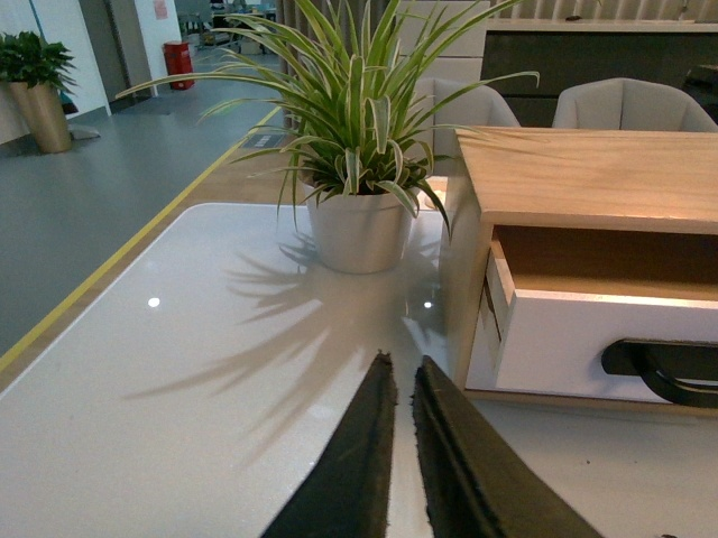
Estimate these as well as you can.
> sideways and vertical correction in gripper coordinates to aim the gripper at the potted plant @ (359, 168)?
Move the gripper 0.7 cm to the left and 7.6 cm down.
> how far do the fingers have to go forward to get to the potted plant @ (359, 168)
The potted plant @ (359, 168): 41.3 cm.
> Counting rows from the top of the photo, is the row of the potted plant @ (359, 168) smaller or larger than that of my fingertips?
The row number is smaller for the potted plant @ (359, 168).
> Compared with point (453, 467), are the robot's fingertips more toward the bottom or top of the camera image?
The robot's fingertips are nearer the top of the camera image than point (453, 467).
